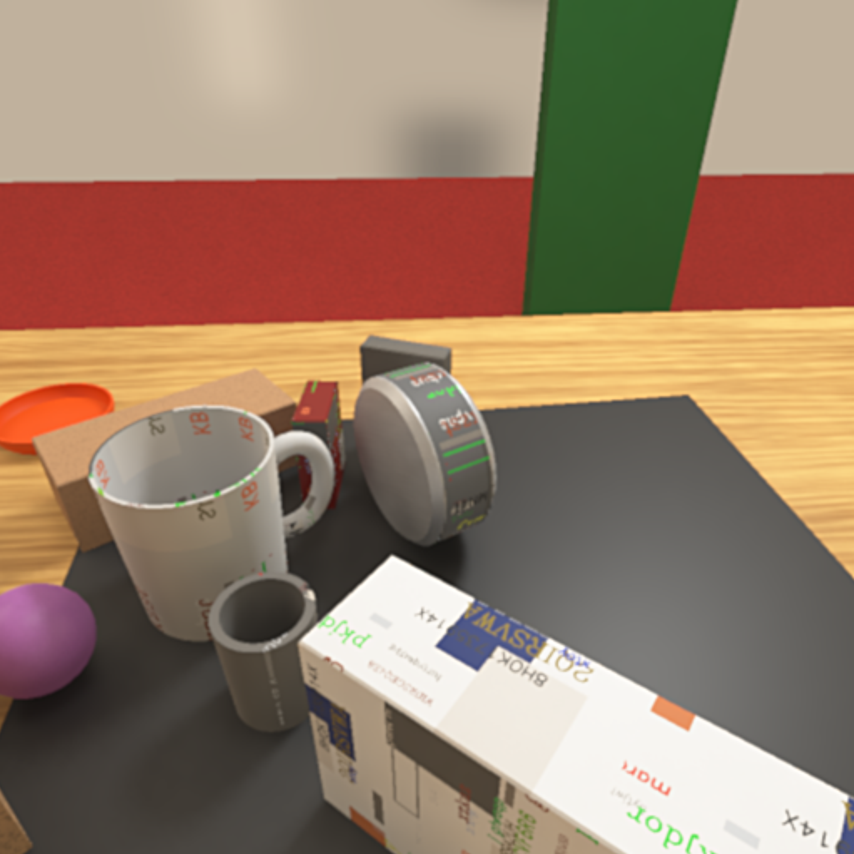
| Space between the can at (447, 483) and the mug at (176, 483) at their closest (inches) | 1.0 |
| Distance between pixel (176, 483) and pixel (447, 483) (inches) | 5.0 |
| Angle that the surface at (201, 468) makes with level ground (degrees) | 87 |
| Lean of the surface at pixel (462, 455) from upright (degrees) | 31 |
